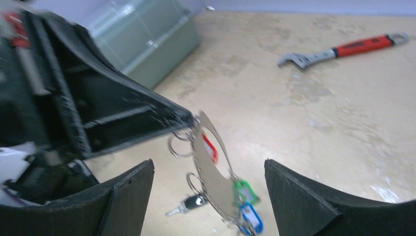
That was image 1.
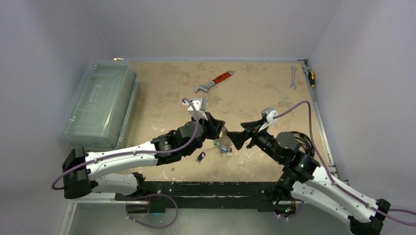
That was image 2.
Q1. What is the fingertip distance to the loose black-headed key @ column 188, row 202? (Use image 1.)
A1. 27.8 cm

